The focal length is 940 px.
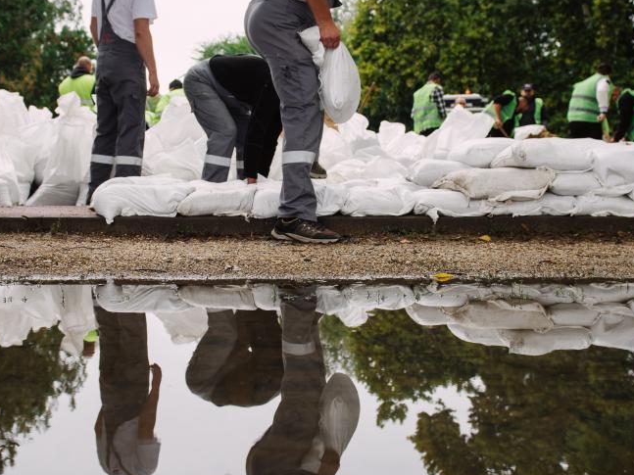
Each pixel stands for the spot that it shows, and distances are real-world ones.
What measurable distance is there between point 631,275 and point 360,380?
85.3 inches

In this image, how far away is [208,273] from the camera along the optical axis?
4220 mm

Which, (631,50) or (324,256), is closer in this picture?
(324,256)

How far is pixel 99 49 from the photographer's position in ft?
22.2

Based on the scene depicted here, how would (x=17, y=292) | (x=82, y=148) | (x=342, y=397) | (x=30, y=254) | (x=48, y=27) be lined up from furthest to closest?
(x=48, y=27) → (x=82, y=148) → (x=30, y=254) → (x=17, y=292) → (x=342, y=397)

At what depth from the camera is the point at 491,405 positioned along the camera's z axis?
2273 millimetres

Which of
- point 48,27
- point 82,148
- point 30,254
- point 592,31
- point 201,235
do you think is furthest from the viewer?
point 48,27

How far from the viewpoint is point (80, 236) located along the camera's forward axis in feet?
18.1

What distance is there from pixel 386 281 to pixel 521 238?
1.94 meters

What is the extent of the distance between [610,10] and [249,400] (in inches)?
1106

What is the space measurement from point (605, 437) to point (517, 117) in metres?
13.6

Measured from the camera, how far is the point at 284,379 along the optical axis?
249 cm

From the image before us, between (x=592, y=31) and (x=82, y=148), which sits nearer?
(x=82, y=148)

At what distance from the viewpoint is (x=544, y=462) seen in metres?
1.89

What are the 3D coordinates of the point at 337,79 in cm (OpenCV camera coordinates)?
(11, -88, 526)

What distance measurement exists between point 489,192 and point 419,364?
338 centimetres

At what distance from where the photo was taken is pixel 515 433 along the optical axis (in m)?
2.06

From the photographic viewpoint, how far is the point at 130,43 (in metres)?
6.70

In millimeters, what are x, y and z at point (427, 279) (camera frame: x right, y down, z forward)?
(482, 185, 4154)

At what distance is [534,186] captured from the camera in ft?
19.5

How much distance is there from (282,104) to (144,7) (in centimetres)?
191

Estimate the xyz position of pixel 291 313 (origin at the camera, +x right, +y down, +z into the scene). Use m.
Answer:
(-0.09, 0.27, 3.34)

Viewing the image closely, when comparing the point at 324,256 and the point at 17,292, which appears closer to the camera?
the point at 17,292
